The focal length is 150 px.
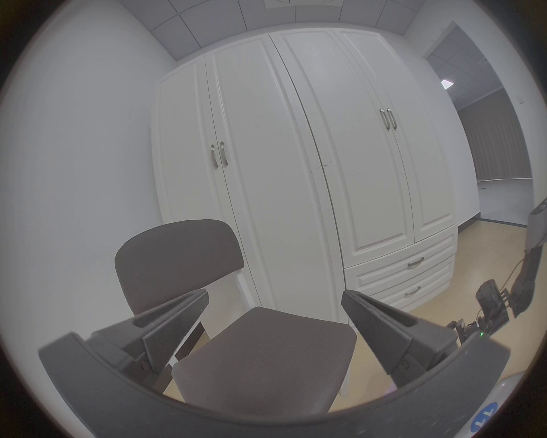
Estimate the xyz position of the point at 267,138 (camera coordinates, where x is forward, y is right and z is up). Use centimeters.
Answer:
(56.1, -2.4, 33.5)

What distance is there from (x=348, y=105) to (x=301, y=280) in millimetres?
805

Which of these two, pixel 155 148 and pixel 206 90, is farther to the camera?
pixel 155 148

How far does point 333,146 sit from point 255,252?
0.547 m

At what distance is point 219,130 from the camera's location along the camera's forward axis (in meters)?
0.575

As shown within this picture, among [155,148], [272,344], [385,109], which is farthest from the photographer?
[155,148]

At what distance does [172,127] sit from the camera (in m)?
0.595

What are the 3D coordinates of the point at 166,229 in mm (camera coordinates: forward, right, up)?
(356, -298, -26)

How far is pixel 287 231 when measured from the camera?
59.3cm

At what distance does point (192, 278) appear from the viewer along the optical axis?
0.368 m

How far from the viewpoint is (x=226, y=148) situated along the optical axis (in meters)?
0.580

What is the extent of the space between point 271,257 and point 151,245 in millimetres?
437

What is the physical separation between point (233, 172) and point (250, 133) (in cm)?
18.3

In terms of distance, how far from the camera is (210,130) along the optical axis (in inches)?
22.77

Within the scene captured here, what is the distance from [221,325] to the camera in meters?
0.675

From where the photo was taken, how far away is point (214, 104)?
0.563 m

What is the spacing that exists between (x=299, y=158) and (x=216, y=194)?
376 mm

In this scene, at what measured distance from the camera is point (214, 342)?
33.6 cm

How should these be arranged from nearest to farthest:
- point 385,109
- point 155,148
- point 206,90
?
point 385,109
point 206,90
point 155,148

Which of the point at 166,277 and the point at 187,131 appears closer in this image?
the point at 166,277

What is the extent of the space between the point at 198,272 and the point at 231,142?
1.708ft

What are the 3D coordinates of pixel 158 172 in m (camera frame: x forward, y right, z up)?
(0.628, -0.599, 0.246)

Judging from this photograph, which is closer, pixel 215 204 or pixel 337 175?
pixel 337 175
